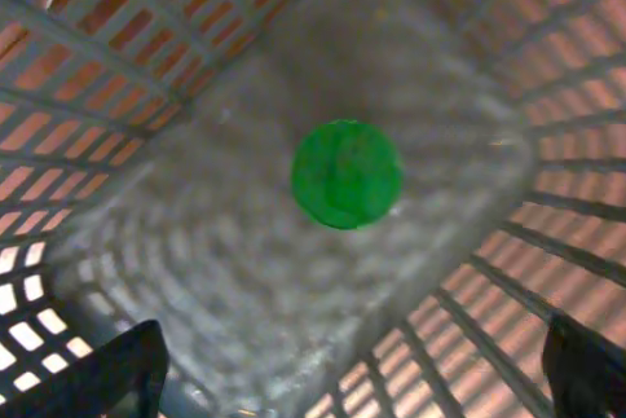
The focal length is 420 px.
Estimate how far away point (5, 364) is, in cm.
25.2
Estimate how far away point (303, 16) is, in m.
0.316
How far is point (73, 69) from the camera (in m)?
0.194
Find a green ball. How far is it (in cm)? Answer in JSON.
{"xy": [347, 174], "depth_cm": 24.8}
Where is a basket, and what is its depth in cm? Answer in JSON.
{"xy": [616, 153], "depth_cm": 25.4}
